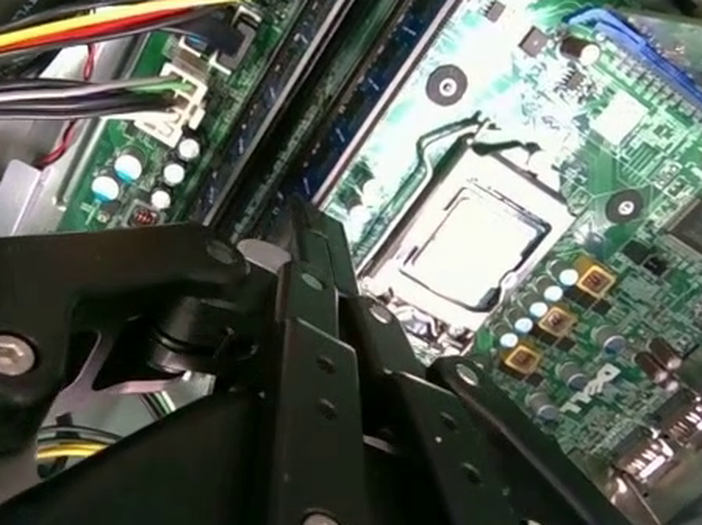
| gripper opening for the square silver processor | 0.054 m |
| distance camera to the square silver processor | 0.194 m |
